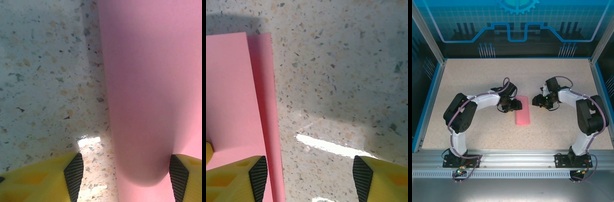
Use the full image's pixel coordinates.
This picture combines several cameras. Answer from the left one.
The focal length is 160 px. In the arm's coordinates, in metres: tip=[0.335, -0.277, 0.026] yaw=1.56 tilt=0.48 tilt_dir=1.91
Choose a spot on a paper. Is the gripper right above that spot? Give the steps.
Paper: pixel (166, 84)
Where the gripper would land: (118, 149)
Gap right in the image ≈ 0.030 m
Gap up in the image ≈ 0.040 m
Image right, in the arm's axes = (cos(yaw), sin(yaw)) = (cos(1.56), sin(1.56)) = (0.011, 1.000)
Image up, in the arm's axes = (-sin(yaw), cos(yaw)) = (-1.000, 0.011)
Move = gap right × image right + gap up × image up = 0.030 × (0.011, 1.000) + 0.040 × (-1.000, 0.011) = (-0.040, 0.030) m
New position = tip + move = (0.335, -0.277) + (-0.040, 0.030) = (0.295, -0.247) m
Length of the move = √((-0.040)² + 0.030²) = 0.050 m
Lined up (within 0.02 m)? 0.050 ≥ 0.02, so no
